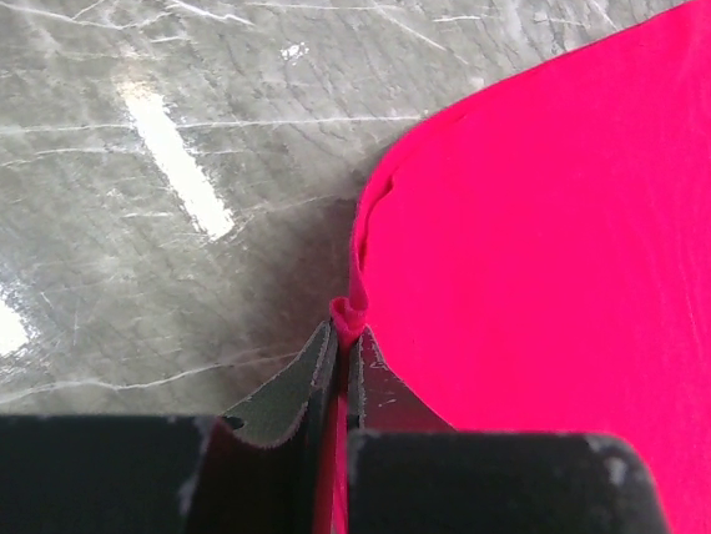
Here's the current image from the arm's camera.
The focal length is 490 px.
Prompt: In this picture, how far from the camera is pixel column 235, row 265, in inches? Return JSON.
Response: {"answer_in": 8.5}

Prompt: Going by depth from the camera, is pixel column 606, row 494 the nearer one relative to pixel column 24, row 377? Return JSON.
Response: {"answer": true}

Prompt: Let me check the distance from pixel column 235, row 265 to pixel column 24, row 377. (in inches) Return JSON.
Response: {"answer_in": 3.5}

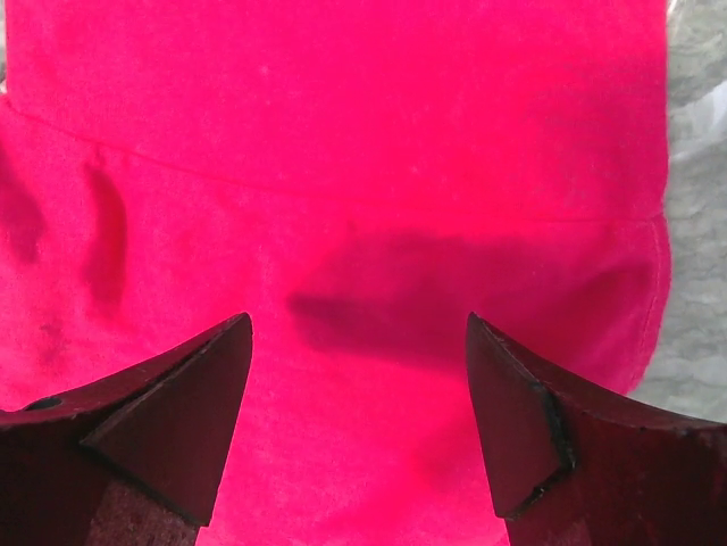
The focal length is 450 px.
Prompt: In this picture, how far from the camera is pixel column 499, row 292, in inches? Return JSON.
Response: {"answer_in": 5.9}

Prompt: Going by depth from the camera, is pixel column 190, row 395 the nearer one relative to pixel column 431, row 178? Return JSON.
Response: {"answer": true}

Prompt: Let me check the distance from pixel column 431, row 178 to pixel column 282, row 112. (in inches) Return JSON.
Response: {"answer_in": 2.1}

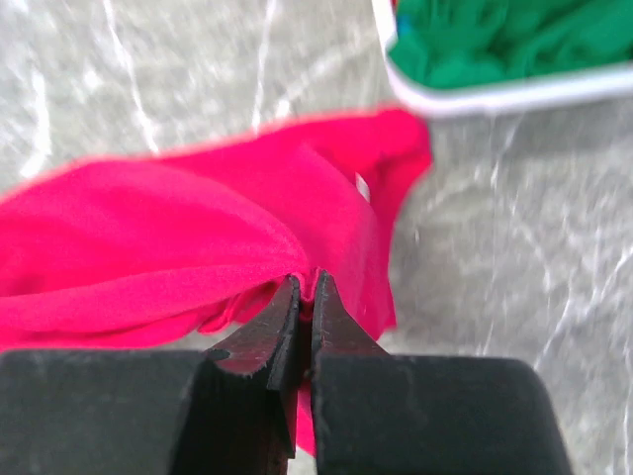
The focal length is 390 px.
Prompt: In this picture, how far from the camera is pixel column 126, row 96, in inches? Return JSON.
Response: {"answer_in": 16.4}

Prompt: Going by depth from the camera, is pixel column 574, row 345 the nearer one relative to pixel column 45, row 278? Return JSON.
Response: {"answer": false}

Prompt: Let me check the distance from pixel column 410, row 133 to pixel column 504, row 161. (in inches) Return JSON.
Response: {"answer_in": 3.9}

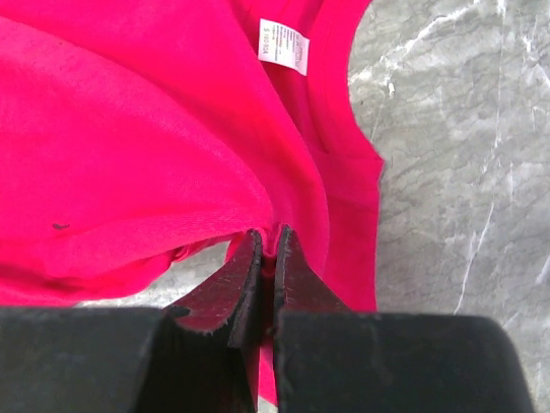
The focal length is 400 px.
Prompt: In this picture, how far from the camera is pixel column 262, row 45, in inches? Return JSON.
Response: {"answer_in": 9.7}

Prompt: Going by depth from the camera, is pixel column 220, row 158 the nearer one relative to pixel column 55, row 213? Return JSON.
Response: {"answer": true}

Prompt: Let me check the distance from pixel column 262, row 45 to pixel column 220, row 158. (in inches) Return JSON.
Response: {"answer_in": 3.1}

